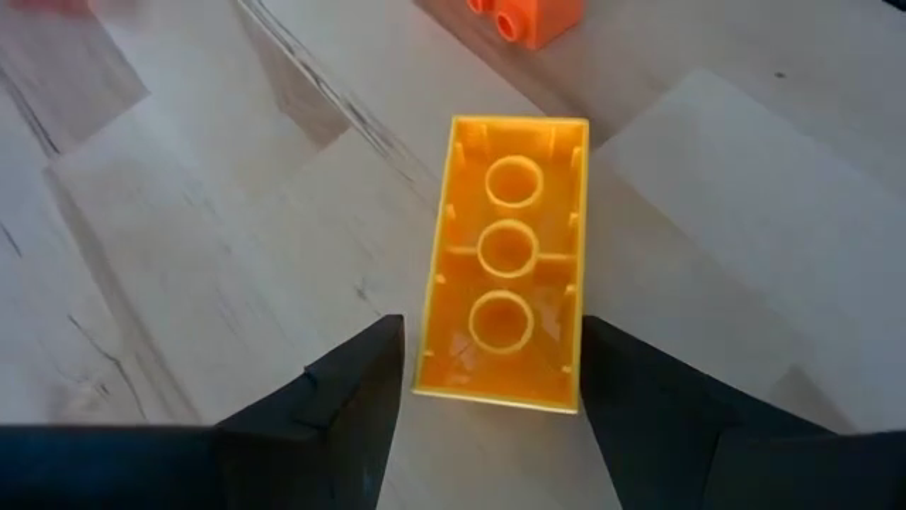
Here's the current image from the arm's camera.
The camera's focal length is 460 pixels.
Q: Lining up with the orange block at (527, 23) — what's the left/right and up/down move for the gripper, in millimeters? Answer in JSON. Use signs: + is left and up.
A: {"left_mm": -11, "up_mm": 75}
Q: Guess how far the orange block at (527, 23) is from the lens. I need it in millimeters. Answer in JSON.
A: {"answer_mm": 135}
Q: How far off are the gripper fingertips from the yellow-orange block at (499, 356), in millimeters? Answer in JSON.
A: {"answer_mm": 18}
